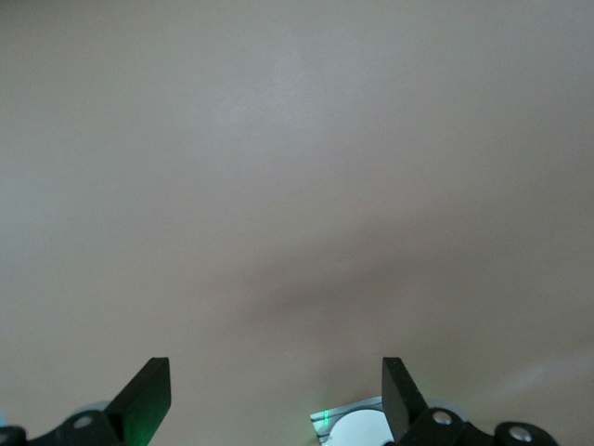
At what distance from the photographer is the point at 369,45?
0.560 metres

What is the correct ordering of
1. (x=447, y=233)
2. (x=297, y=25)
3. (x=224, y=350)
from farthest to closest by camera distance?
1. (x=224, y=350)
2. (x=447, y=233)
3. (x=297, y=25)

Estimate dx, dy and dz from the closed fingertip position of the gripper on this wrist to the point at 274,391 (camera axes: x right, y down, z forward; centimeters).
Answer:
(-3.9, 25.5, 52.7)

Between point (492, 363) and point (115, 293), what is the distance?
71.2cm

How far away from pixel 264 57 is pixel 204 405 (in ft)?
2.117

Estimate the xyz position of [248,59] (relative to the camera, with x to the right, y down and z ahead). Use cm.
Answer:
(-8.2, -26.6, 56.7)

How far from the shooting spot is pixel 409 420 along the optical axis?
0.370 ft

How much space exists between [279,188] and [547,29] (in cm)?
48.3

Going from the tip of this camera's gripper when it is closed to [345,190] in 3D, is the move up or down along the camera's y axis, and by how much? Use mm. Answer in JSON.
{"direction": "up", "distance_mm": 123}

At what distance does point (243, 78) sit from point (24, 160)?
1.311ft

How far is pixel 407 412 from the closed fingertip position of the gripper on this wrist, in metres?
0.068

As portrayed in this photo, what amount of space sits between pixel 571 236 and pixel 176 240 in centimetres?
68.7

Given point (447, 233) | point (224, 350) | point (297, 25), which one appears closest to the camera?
point (297, 25)

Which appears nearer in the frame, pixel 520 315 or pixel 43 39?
pixel 43 39

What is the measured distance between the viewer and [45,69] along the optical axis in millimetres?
575

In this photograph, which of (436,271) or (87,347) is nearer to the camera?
(436,271)

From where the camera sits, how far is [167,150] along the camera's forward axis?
0.599 m

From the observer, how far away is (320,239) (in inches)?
24.66

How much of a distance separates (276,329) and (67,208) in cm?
42.6

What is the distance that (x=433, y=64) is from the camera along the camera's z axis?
0.564m

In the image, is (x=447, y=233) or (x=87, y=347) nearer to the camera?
(x=447, y=233)

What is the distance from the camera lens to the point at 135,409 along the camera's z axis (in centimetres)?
11.9

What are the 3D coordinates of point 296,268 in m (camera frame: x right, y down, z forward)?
(-0.006, 0.074, 0.638)

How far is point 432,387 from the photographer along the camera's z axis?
2.241ft

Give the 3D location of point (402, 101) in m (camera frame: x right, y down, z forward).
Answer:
(0.165, -0.201, 0.576)

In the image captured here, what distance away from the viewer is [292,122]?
23.05 inches

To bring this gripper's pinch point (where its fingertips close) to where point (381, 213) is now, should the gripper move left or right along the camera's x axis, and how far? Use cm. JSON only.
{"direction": "right", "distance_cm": 15.0}
